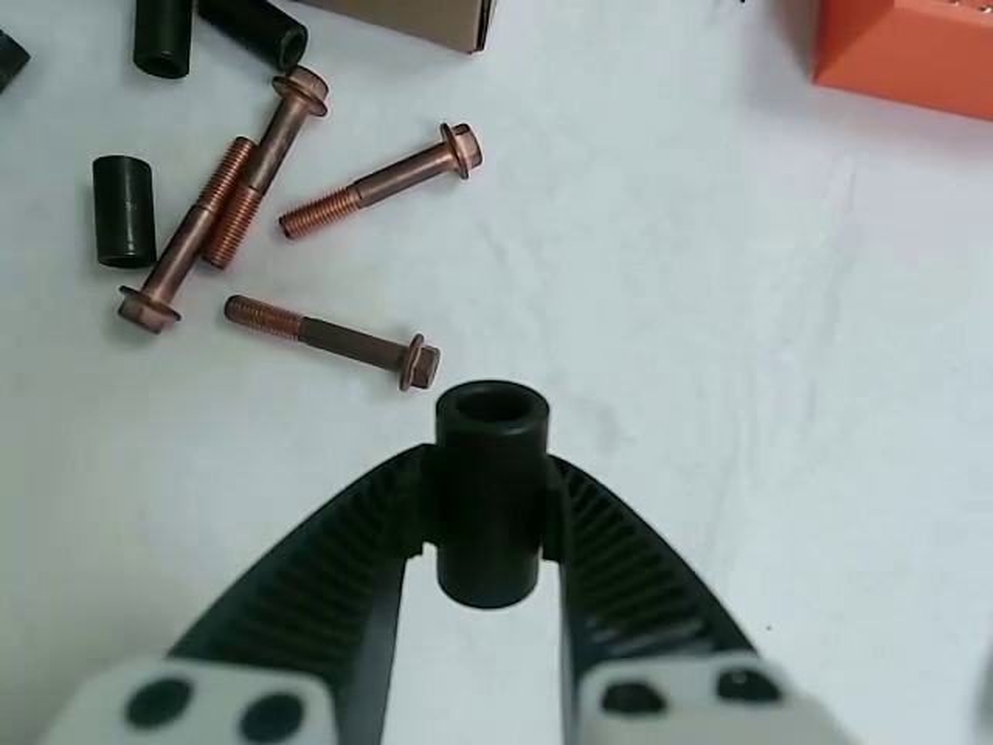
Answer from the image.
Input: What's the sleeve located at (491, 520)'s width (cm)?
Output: About 2.1 centimetres, judging by the image.
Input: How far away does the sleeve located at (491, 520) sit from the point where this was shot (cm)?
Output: 12.9 centimetres or so.
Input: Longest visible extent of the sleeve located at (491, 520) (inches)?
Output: About 1.8 inches.
